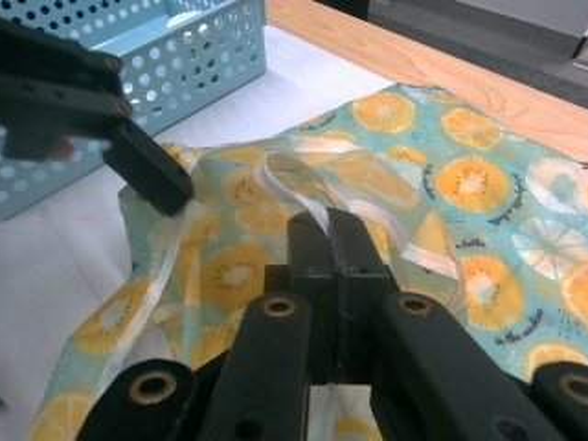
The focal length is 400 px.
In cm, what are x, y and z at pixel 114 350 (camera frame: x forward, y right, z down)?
(18.5, -8.4, 6.1)

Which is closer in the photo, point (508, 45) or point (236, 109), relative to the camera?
point (236, 109)

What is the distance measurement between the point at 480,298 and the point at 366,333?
6.89 inches

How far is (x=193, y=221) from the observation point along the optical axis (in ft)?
0.592

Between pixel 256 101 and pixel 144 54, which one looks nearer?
pixel 144 54

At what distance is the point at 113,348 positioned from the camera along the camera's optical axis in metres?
0.186

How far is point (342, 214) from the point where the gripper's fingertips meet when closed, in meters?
0.013

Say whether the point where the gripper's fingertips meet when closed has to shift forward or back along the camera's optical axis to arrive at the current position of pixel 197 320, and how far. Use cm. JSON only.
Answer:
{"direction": "forward", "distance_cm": 7.4}

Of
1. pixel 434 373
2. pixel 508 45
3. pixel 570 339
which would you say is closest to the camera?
pixel 434 373

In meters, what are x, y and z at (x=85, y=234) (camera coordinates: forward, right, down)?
(0.289, -0.153, 0.010)

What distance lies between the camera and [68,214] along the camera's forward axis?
30.3 cm

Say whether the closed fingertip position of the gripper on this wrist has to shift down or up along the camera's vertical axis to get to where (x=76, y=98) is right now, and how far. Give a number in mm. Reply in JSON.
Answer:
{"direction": "up", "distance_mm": 54}

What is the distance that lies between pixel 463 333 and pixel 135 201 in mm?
172

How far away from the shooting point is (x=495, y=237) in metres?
0.253

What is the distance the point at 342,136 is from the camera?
31.3 cm

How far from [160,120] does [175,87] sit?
0.104 ft

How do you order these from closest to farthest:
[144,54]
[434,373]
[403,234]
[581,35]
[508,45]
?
[434,373] < [403,234] < [144,54] < [581,35] < [508,45]

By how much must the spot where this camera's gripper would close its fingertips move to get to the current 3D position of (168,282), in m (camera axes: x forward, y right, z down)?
(0.080, -0.068, 0.023)

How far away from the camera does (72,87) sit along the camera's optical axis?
0.546 ft

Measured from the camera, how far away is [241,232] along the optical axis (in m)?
0.172

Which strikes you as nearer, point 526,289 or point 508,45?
point 526,289

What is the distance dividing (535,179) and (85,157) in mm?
335

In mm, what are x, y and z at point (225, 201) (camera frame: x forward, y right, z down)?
(173, -30, -8)

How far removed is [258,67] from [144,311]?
27.2cm

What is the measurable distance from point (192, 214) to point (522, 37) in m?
1.701

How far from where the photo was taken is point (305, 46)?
42.0cm

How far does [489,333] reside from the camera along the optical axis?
8.45 inches
